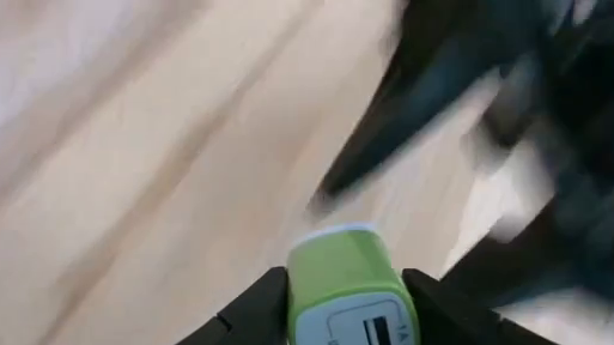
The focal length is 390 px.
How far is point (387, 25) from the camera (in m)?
0.295
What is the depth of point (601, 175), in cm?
13.0
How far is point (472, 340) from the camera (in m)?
0.067
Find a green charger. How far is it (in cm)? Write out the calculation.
Position in the image: (351, 321)
Opposite edges: (287, 324), (409, 293)
Apparent size = sqrt((409 - 287)**2 + (324 - 293)**2) = 126 px
Real size ~ 2.7 cm
Depth = focal length * real size / apparent size = 390 * 2.7 / 126 = 8.4 cm
